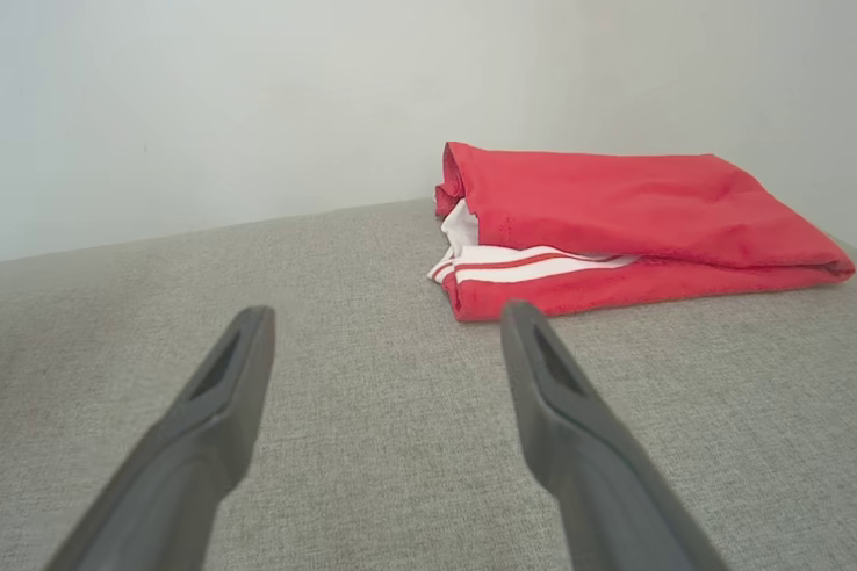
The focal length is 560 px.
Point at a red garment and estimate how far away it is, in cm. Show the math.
Location: (585, 231)
Endpoints: (445, 231), (841, 251)
Size in the image = √((841 - 445)² + (251 - 231)²) = 397 px
True size ≈ 21.9 cm
Depth = focal length × true size / size in the image = 560 × 21.9 / 397 = 30.9 cm
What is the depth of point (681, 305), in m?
0.286
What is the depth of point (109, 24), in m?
0.498
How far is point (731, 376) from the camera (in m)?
0.241
